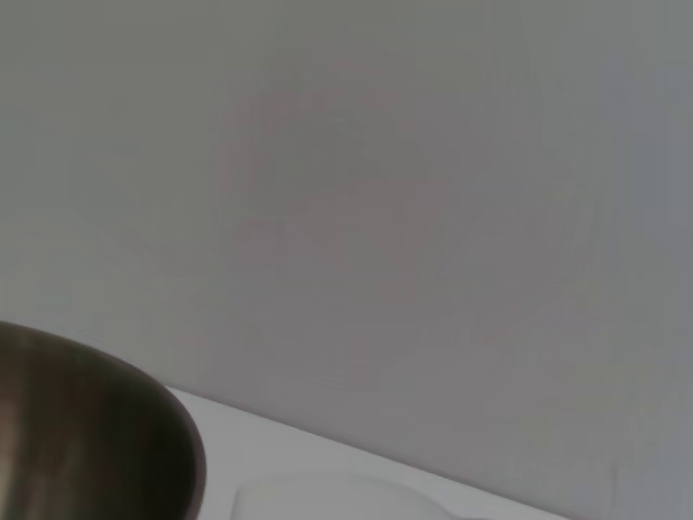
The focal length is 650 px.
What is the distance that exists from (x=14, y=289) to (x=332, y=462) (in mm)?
279

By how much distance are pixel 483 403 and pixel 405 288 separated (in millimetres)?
81

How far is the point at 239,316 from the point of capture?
0.433 metres

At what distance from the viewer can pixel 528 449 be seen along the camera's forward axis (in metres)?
0.381

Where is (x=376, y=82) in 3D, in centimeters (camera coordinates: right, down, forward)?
(1.2, -9.6, 35.5)

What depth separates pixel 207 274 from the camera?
0.433 meters

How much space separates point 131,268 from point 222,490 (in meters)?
0.167

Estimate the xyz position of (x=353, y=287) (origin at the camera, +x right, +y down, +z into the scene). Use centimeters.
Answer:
(0.0, 1.6, 39.5)

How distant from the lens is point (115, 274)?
0.462m

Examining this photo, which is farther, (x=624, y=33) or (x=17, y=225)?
(x=17, y=225)

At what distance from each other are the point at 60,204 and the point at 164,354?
0.419ft

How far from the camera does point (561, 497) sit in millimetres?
382

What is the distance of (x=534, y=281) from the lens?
1.156ft

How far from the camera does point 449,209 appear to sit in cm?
35.9

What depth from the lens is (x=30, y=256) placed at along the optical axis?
19.14 inches

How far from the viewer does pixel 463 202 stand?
1.164 feet

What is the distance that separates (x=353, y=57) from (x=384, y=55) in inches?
0.71

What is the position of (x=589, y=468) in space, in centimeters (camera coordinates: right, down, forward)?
(13.2, 11.6, 37.1)

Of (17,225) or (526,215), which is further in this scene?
(17,225)

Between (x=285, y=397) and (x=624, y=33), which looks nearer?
(x=624, y=33)

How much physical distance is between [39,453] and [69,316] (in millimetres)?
247
